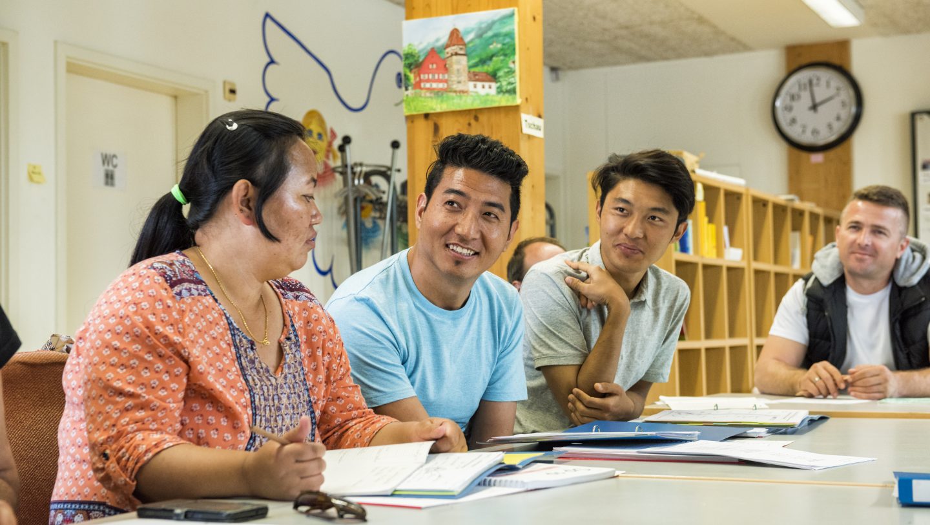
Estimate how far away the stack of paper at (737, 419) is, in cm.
215.2
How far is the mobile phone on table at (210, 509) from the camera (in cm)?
113.0
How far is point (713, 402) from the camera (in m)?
2.692
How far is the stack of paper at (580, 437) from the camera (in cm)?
175.1
